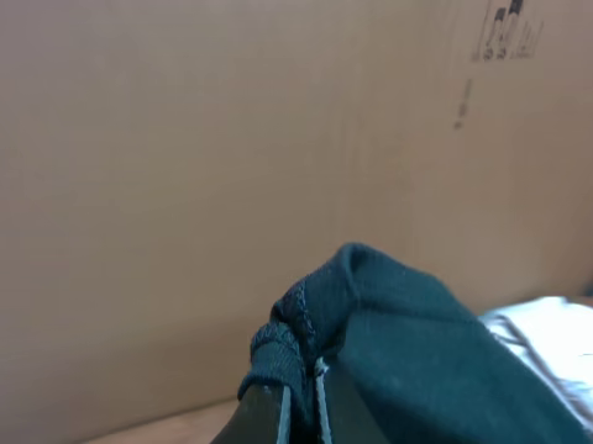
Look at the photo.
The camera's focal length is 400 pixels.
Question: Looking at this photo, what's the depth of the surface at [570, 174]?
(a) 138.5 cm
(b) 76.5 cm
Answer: b

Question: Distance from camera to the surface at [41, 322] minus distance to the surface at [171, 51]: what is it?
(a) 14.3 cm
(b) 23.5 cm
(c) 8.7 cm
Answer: a

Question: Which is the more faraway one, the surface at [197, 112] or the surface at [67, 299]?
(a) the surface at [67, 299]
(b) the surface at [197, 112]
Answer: a

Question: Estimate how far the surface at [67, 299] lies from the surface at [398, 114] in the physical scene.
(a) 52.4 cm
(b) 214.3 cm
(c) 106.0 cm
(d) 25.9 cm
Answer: a

